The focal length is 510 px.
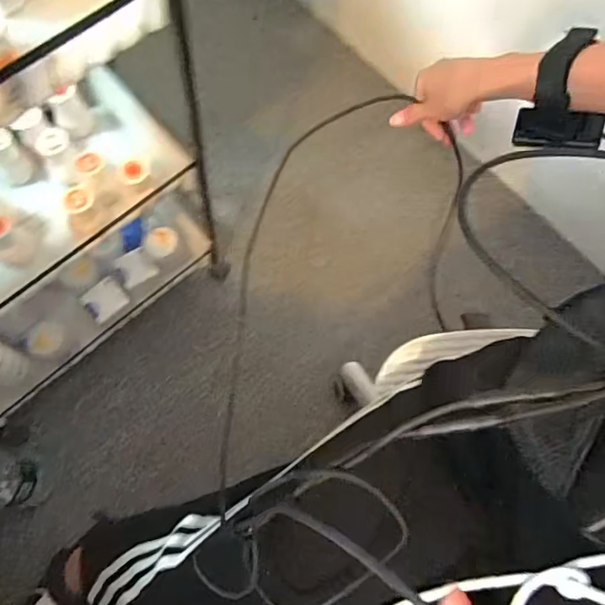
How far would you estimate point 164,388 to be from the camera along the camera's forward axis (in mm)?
924

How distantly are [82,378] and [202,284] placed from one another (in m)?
0.29

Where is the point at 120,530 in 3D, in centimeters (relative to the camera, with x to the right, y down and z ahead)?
(-30.6, 37.9, 80.8)

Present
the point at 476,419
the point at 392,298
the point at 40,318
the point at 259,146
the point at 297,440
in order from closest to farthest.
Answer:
the point at 476,419, the point at 40,318, the point at 297,440, the point at 392,298, the point at 259,146

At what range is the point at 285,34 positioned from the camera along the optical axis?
121.0 centimetres

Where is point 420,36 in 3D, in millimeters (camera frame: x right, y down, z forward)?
(230, -539, 1095)

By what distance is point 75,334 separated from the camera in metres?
0.80

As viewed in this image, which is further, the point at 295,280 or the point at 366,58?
the point at 366,58

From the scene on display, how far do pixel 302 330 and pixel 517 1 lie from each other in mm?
692

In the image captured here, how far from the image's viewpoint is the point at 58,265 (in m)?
0.60

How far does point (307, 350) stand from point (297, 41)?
72.1 cm

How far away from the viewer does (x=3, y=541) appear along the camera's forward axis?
78.2cm

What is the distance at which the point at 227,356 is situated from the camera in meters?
0.96

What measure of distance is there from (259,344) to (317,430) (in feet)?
0.64

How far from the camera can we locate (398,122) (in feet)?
1.89

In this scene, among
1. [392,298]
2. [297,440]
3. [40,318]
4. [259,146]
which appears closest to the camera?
[40,318]

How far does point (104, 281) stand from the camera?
84.3 centimetres

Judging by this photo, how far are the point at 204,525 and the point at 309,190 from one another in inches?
29.93

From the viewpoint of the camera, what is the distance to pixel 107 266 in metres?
0.86

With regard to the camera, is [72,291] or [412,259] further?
[412,259]

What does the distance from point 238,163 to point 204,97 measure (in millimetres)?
170

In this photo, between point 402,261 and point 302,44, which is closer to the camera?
point 402,261

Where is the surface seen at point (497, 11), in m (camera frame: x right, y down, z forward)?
(0.342, -0.523, 0.989)
